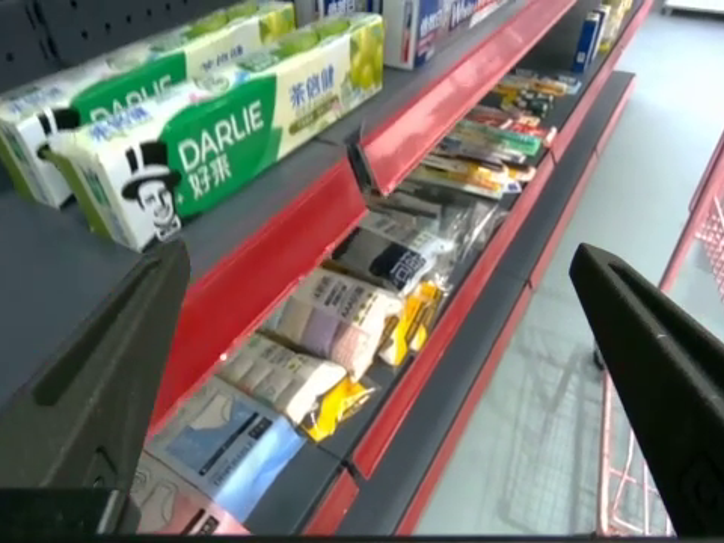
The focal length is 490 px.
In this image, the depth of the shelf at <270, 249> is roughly 26.0 centimetres.
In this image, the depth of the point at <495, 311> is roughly 127.8 centimetres.
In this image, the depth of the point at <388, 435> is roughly 65.3 centimetres.
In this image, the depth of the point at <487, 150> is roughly 111.8 centimetres.
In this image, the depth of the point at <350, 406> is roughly 64.9 centimetres.
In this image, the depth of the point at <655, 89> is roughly 244.4 centimetres.
